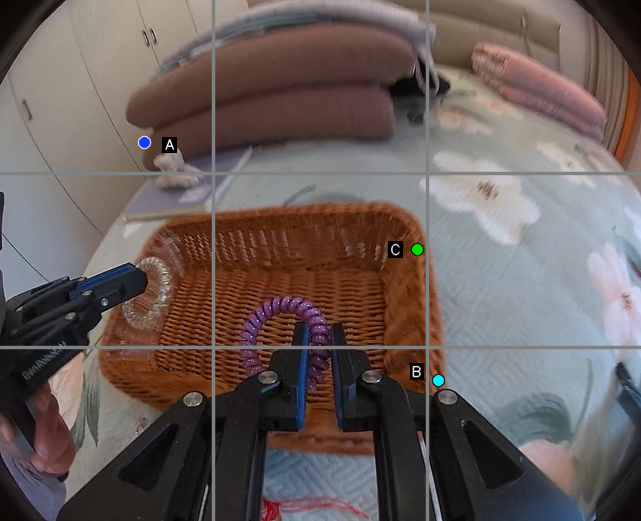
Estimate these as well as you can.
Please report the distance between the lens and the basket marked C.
17.3 centimeters

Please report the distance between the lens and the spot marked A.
99.0 centimeters

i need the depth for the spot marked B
11.6 centimeters

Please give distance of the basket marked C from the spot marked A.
149.5 centimeters

